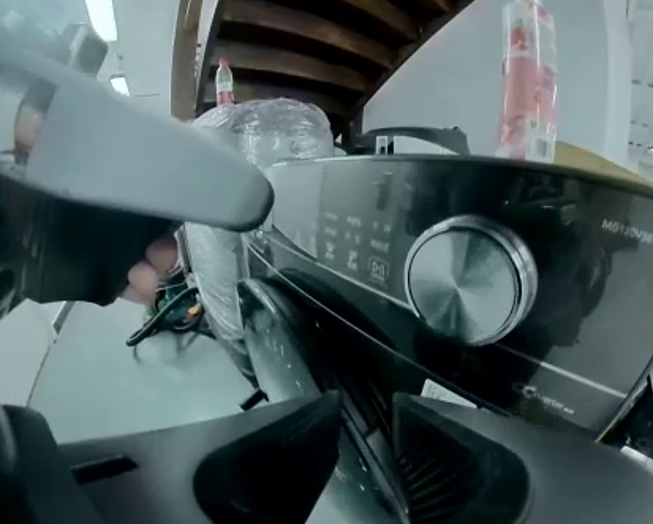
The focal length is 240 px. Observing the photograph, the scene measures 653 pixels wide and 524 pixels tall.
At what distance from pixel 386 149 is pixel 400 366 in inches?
47.97

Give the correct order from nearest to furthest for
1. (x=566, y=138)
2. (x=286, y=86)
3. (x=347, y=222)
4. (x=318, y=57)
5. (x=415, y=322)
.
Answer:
1. (x=415, y=322)
2. (x=347, y=222)
3. (x=566, y=138)
4. (x=318, y=57)
5. (x=286, y=86)

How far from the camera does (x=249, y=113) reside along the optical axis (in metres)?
0.70

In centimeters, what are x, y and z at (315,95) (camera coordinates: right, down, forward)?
(-11.8, -127.9, 167.4)

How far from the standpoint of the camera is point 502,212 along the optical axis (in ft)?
0.30

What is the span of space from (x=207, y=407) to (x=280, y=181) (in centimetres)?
103.3

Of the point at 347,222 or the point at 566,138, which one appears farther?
the point at 566,138

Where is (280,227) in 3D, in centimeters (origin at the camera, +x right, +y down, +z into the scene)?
(-5.4, -4.1, 28.2)

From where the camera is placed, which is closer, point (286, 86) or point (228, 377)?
point (228, 377)

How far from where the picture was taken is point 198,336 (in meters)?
1.31

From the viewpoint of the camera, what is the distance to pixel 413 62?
4.414 feet

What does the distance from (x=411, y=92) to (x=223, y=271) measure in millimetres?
1666

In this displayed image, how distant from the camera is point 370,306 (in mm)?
176

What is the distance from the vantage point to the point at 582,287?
0.218 feet

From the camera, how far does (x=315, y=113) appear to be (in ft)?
2.80

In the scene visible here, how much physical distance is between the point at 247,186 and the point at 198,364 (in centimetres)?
132.8

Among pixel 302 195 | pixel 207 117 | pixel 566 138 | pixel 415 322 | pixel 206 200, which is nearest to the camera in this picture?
pixel 206 200

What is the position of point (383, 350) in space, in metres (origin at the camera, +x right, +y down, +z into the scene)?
(0.043, 0.069, 0.175)

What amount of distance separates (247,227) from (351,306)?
127 millimetres

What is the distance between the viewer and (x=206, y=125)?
2.355 ft

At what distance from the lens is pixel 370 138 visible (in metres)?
1.22

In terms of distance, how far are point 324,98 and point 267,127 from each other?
1.32m

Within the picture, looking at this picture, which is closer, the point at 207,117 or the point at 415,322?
the point at 415,322
